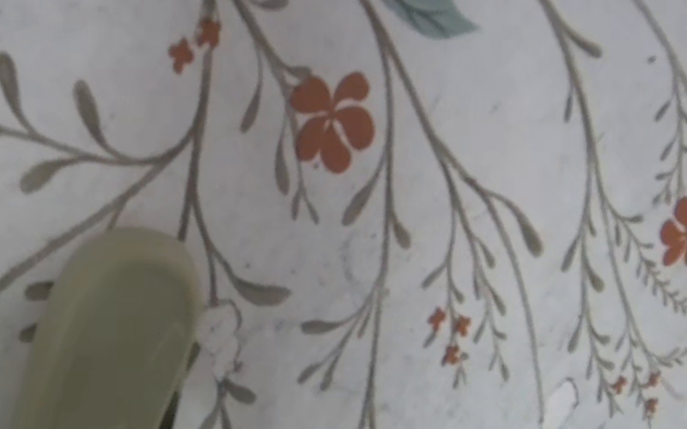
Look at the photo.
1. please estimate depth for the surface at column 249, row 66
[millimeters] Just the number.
89
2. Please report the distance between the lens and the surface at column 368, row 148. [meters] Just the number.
0.103
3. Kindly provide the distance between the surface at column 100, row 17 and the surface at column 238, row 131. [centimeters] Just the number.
2.6
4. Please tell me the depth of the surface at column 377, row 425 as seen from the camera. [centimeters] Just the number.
11.4
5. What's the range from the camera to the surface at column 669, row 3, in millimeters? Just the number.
131
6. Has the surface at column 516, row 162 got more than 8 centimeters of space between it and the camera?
yes
